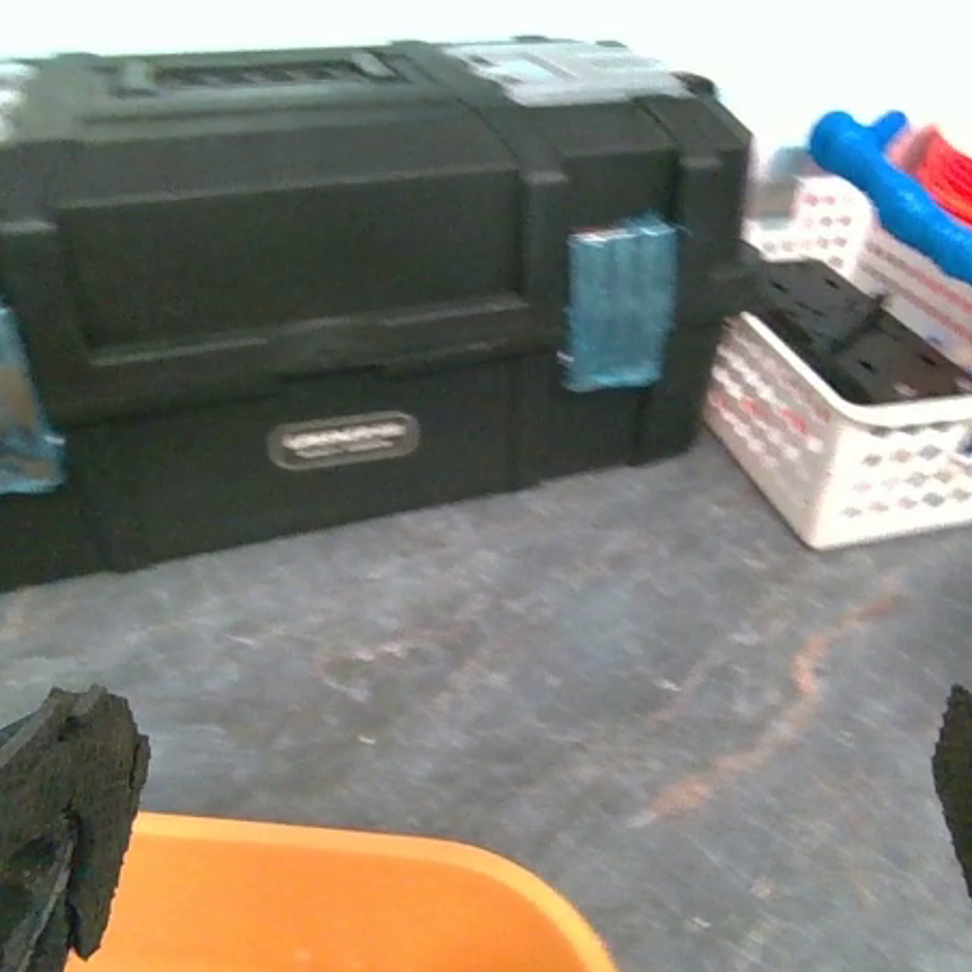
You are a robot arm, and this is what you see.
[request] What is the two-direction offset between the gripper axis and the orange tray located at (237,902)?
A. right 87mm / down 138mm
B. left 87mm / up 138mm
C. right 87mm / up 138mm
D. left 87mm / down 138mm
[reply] D
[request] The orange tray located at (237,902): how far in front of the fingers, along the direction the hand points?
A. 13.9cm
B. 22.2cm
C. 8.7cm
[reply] C
